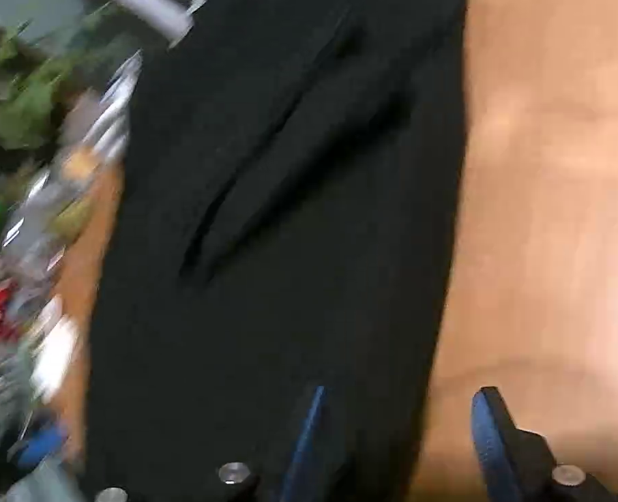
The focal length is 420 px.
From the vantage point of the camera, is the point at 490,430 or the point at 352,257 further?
the point at 352,257

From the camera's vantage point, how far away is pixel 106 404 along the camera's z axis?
1.009 ft

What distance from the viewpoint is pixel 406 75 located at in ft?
0.737

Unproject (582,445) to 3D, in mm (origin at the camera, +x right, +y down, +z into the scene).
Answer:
(89, 65, 108)

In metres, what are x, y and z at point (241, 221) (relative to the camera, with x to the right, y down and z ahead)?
(-0.042, -0.018, 0.257)

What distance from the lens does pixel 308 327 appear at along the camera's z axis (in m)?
0.203

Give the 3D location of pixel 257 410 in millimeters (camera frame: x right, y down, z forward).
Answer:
(-29, 82, 207)

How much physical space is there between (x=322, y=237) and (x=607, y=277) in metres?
0.141

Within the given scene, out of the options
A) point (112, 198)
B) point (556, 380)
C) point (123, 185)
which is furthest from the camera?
point (112, 198)

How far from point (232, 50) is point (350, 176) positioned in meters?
0.195

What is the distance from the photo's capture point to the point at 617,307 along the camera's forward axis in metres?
0.117

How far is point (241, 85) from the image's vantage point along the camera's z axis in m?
0.311

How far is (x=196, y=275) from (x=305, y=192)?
96 mm

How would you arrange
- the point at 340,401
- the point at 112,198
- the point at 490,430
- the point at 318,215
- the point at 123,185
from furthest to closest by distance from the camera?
the point at 112,198, the point at 123,185, the point at 318,215, the point at 340,401, the point at 490,430

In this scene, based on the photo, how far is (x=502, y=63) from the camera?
19.3 cm

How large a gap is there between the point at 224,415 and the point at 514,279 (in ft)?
0.552

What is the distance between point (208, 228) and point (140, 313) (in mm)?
99

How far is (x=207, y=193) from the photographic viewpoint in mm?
282

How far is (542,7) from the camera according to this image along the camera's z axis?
19.0 cm

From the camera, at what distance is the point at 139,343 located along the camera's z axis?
30.3cm

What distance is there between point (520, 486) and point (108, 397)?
0.330 metres

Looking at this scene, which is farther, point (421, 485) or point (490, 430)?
point (421, 485)

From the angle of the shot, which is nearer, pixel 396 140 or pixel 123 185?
pixel 396 140
